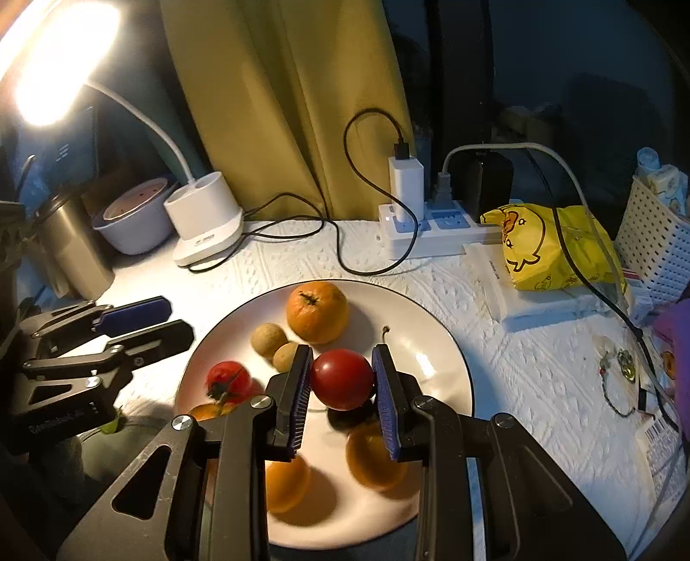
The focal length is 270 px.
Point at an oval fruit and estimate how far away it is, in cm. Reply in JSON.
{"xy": [317, 310], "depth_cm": 16.2}
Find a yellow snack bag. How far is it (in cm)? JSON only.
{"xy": [535, 260], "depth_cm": 15.7}
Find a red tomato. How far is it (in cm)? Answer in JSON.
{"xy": [341, 374], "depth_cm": 10.1}
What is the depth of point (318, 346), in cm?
18.0
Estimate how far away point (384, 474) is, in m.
0.094
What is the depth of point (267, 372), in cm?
17.0
